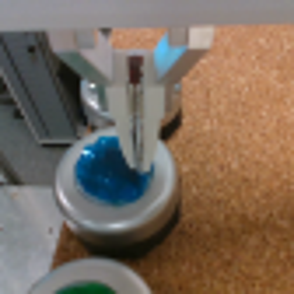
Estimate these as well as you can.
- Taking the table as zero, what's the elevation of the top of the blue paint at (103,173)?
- 47mm
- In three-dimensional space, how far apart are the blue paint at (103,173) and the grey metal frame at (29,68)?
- 1596mm
